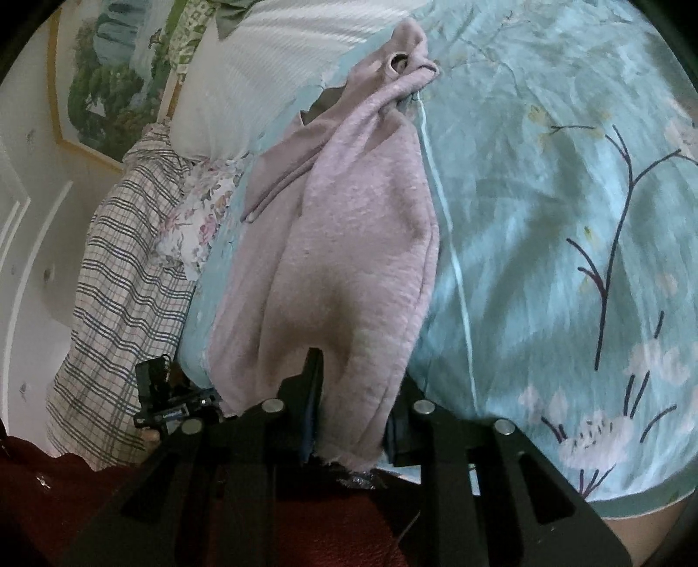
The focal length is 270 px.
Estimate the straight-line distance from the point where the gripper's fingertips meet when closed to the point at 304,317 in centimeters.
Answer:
3.6

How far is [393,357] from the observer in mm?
94

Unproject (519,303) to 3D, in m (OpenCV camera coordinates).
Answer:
(0.062, 0.006, 0.081)

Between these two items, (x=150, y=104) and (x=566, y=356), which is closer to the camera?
(x=566, y=356)

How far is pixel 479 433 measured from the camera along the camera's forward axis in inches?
2.73

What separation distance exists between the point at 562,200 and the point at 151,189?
1068 mm

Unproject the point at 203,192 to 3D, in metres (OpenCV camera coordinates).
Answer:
(-0.486, -0.324, 0.784)

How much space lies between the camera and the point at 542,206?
0.09m

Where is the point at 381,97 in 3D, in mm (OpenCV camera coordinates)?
(36, -187, 214)

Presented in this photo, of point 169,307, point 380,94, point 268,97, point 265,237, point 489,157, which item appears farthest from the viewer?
point 169,307

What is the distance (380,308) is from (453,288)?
0.107 feet

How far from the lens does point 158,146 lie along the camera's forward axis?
77.6 cm

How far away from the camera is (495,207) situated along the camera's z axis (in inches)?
4.10

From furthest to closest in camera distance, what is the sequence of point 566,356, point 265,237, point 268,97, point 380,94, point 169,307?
point 169,307
point 268,97
point 265,237
point 380,94
point 566,356

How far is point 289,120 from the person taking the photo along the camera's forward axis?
565 millimetres

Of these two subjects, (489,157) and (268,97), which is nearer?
(489,157)

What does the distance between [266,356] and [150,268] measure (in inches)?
31.42

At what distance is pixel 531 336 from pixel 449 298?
40mm

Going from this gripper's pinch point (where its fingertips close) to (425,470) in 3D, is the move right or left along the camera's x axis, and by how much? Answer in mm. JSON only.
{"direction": "right", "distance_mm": 20}

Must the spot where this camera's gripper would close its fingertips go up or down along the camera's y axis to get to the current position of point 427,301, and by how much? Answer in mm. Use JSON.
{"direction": "up", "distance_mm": 31}

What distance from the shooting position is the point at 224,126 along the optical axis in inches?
26.37

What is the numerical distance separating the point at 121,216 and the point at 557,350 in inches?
40.04

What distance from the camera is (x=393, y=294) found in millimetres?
107

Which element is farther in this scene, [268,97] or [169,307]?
[169,307]

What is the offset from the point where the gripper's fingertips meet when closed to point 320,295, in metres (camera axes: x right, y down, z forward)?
(-0.015, -0.032, 0.015)

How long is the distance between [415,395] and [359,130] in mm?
234

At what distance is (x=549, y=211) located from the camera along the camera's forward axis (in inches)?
3.21
